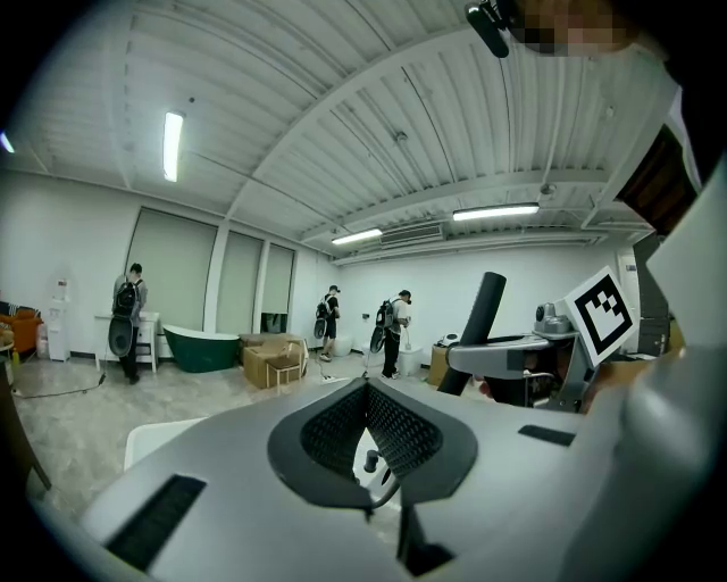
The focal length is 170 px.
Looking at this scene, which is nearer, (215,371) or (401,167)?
(401,167)

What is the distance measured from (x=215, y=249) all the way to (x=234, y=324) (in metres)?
1.527

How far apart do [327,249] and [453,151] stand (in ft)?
12.032

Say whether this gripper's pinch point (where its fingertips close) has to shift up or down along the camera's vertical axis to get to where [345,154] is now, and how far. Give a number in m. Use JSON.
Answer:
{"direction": "up", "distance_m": 1.629}

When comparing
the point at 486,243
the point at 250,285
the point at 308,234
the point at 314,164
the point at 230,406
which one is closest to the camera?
the point at 230,406

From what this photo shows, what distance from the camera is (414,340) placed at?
3616mm

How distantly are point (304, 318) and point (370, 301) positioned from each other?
1.741 meters

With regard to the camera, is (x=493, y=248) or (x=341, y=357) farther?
(x=341, y=357)

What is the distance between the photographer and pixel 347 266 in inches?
195.79

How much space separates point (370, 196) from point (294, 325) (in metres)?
3.307

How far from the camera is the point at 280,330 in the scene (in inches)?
150.84

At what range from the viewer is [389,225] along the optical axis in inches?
131.57

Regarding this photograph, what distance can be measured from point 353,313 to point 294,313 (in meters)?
1.535

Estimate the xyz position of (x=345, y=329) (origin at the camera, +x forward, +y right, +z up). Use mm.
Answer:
(4662, -491, -1069)

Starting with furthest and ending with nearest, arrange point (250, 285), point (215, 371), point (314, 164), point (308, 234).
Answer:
point (308, 234) > point (250, 285) > point (215, 371) > point (314, 164)

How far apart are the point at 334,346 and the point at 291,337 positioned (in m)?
1.548

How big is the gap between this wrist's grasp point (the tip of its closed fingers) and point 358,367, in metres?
3.523

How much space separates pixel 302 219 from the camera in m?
3.282

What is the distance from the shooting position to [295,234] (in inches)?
150.19

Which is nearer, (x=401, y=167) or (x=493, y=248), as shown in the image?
(x=401, y=167)

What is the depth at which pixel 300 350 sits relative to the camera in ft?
7.033

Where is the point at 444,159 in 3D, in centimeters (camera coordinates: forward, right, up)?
(160.6, 94.5, 152.9)

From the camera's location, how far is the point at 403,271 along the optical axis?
3.968m

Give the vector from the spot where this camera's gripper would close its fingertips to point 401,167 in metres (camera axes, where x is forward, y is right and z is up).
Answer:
(1.725, 0.461, 1.578)

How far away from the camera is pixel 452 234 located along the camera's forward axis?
3422 mm

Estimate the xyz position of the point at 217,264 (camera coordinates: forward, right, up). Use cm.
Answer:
(265.5, -276.4, 49.8)

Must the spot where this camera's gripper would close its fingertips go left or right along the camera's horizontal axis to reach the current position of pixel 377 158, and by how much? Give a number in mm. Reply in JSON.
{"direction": "right", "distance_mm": 157}
